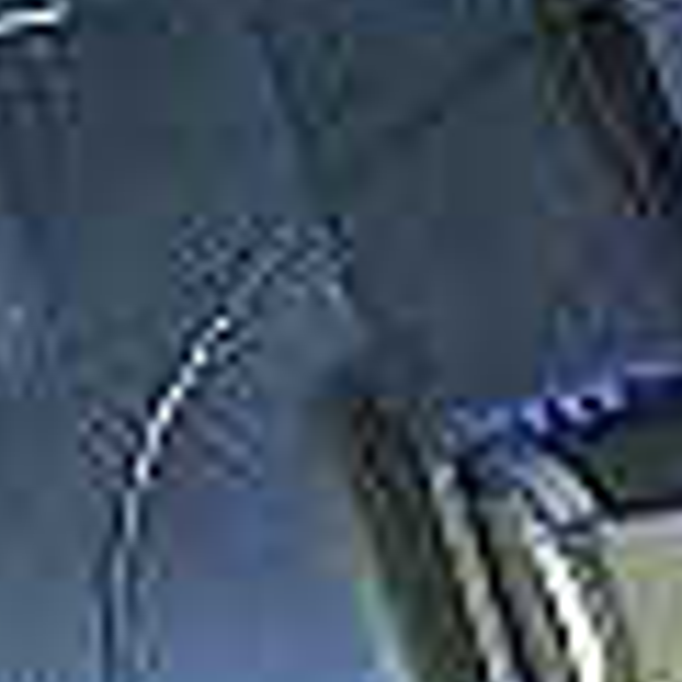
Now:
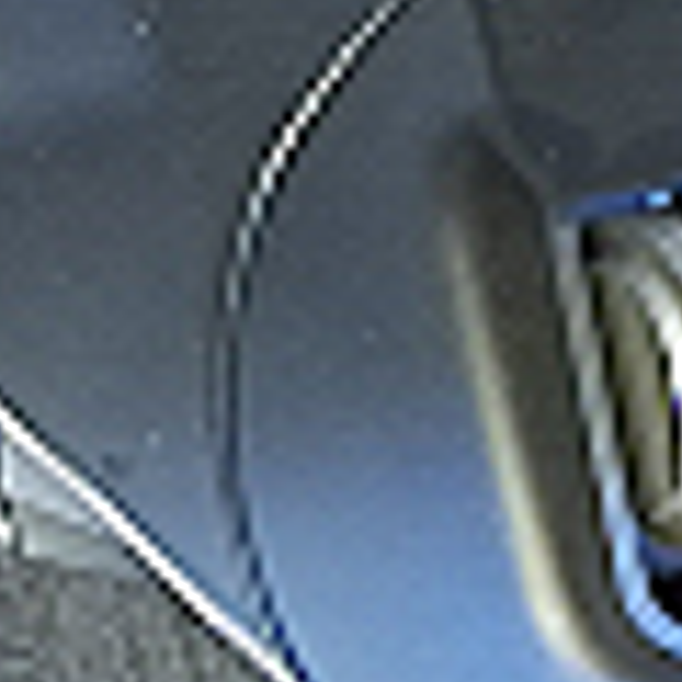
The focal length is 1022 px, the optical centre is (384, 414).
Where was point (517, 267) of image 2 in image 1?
[401, 509]
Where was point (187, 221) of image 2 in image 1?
[72, 494]
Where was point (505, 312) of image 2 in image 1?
[394, 554]
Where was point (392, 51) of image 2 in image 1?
[264, 310]
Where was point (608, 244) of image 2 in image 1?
[483, 481]
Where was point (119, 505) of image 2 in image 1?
out of view
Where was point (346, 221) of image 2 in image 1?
[231, 478]
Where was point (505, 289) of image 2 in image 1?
[392, 532]
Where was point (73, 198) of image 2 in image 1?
out of view
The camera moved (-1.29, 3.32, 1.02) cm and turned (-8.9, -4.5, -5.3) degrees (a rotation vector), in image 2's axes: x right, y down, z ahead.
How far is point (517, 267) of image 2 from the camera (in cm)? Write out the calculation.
Same point in image 1: (401, 509)
Lens distortion: small
With the camera's turn undone = (401, 509) rotated by (8.9, 4.5, 5.3) degrees = (480, 355)
Shift in y = 355 - 267 = 88 px
Pixels from centre = 355 - 414 = -59 px
Depth = (focal length × move down - pixels from centre × move ahead) / shift = (1022 × 3.32 - (-59) × 1.02) / 88 = (3393.04 - (-60.18)) / 88 = 3453.22 / 88 = 39.2 cm
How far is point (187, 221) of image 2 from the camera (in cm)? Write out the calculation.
Same point in image 1: (72, 494)
Lens distortion: small
With the camera's turn undone = (72, 494) rotated by (8.9, 4.5, 5.3) degrees = (159, 310)
Shift in y = 310 - 221 = 89 px
Pixels from centre = 310 - 414 = -104 px
Depth = (focal length × move down - pixels from centre × move ahead) / shift = (1022 × 3.32 - (-104) × 1.02) / 89 = (3393.04 - (-106.08)) / 89 = 3499.12 / 89 = 39.3 cm
